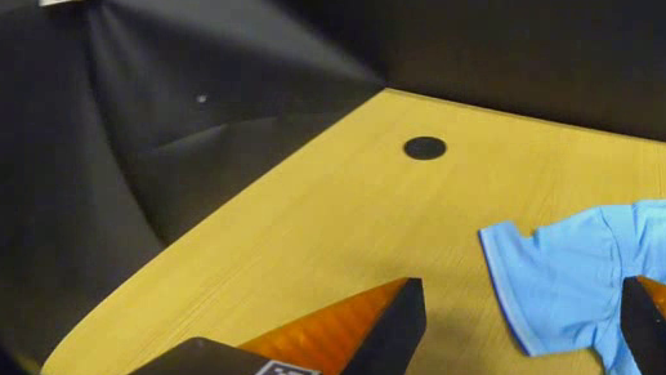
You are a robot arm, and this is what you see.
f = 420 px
Pixel [202, 59] has a depth from the camera of 586 millimeters.
The distance from pixel [338, 190] to pixel [202, 59] is 325 millimeters.
When pixel [582, 200] and pixel [338, 190] are compared by distance to the camera, the closer is pixel [582, 200].
